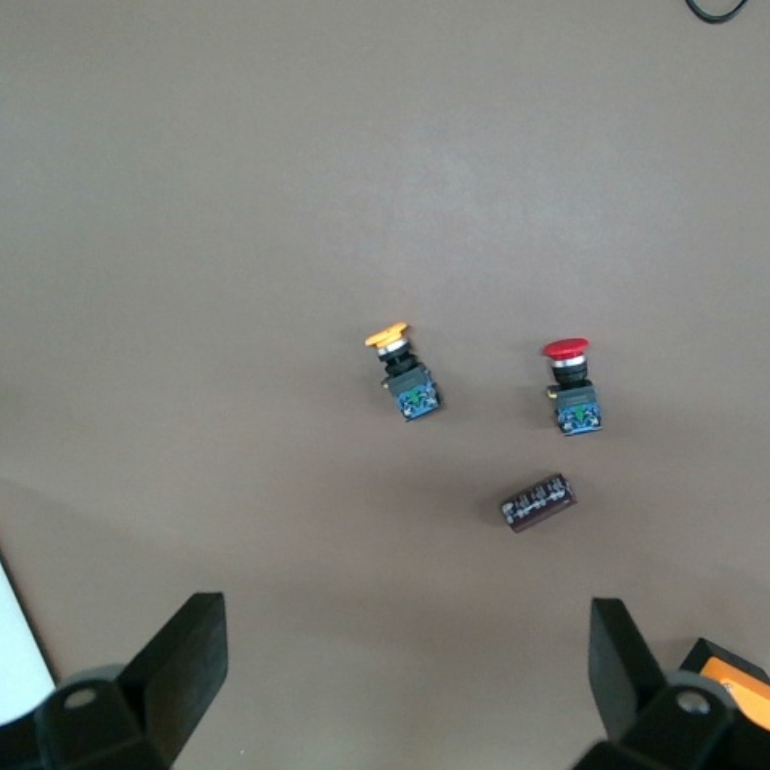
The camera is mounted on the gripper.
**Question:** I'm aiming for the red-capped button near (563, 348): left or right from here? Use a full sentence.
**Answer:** To center on the red-capped button near (563, 348), the arm must translate right.

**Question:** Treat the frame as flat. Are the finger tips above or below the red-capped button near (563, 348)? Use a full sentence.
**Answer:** The finger tips appear below the red-capped button near (563, 348) in the frame.

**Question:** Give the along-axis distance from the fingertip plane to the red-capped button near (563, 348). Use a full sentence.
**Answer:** Along the tool axis, the red-capped button near (563, 348) sits beyond the tool tip by 0.366 m.

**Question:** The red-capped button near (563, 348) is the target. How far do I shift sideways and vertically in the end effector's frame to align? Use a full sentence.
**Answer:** The in-plane displacement from the gripper axis to the red-capped button near (563, 348) amounts to 0.106 m right and 0.050 m up.

